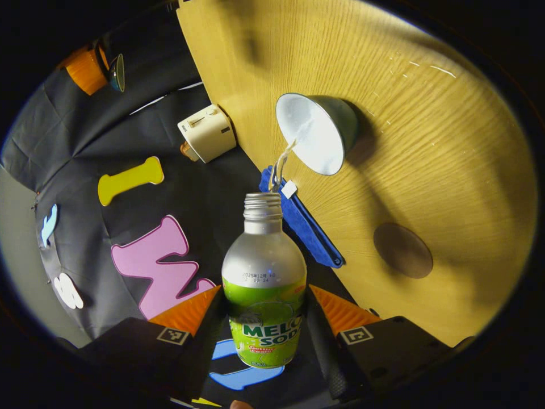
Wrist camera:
Camera-to-bottle at (264,283) range? In inches, please. Number only. -> 3.8
Distance between the bottle at (264,283) and the white toaster at (205,132) please
In inches, please. Number only. -> 18.4
distance camera the white toaster at (205,132)
In inches, please. Number only. -> 17.0
How far away does pixel (143,99) sit from the point where this was shot? In inches, please. Number only. -> 16.1
Please tell me the depth of pixel (143,195) as seen from the camera. In inches, please. Number only. -> 17.9
